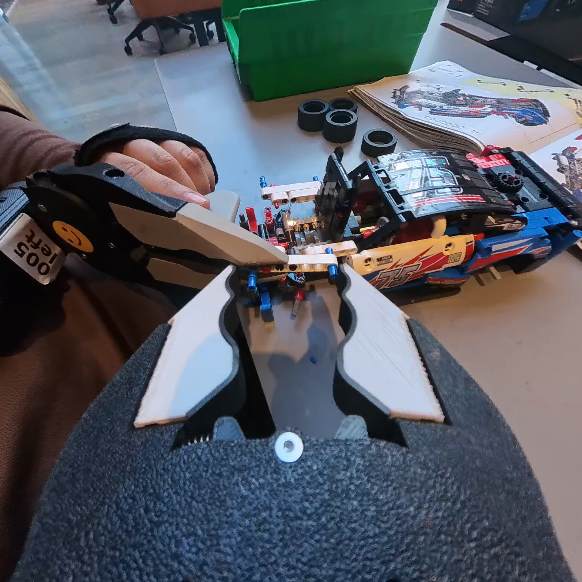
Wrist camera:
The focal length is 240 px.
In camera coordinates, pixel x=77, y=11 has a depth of 311.6 centimeters.
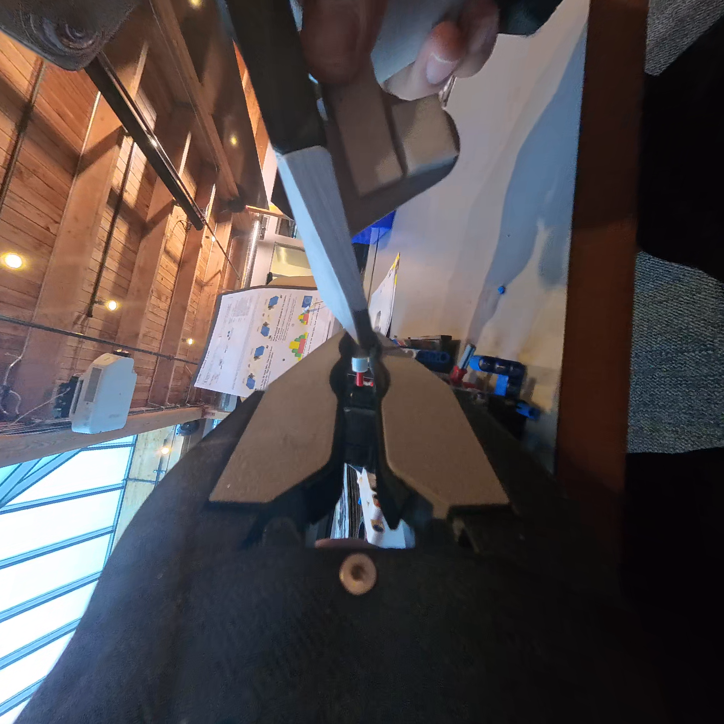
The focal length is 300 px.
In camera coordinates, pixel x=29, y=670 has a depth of 459.9 centimeters.
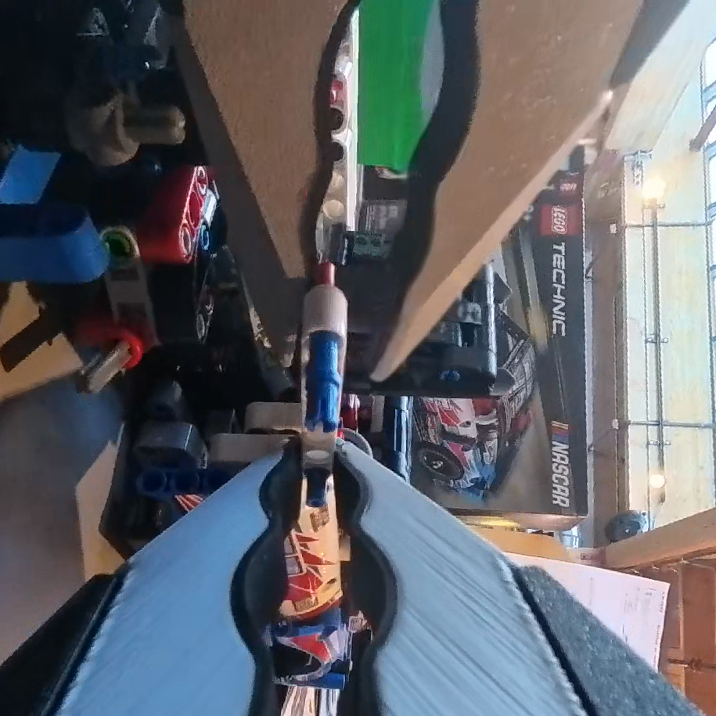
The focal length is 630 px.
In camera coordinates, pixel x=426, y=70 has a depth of 44.8 centimeters.
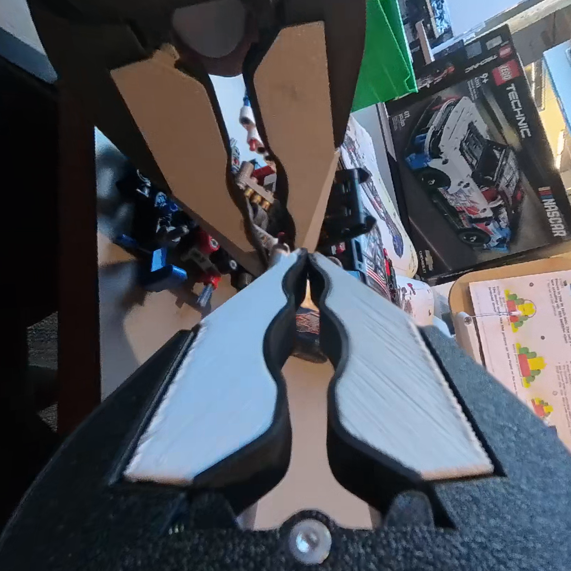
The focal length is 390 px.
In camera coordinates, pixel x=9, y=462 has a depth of 20.5 centimeters.
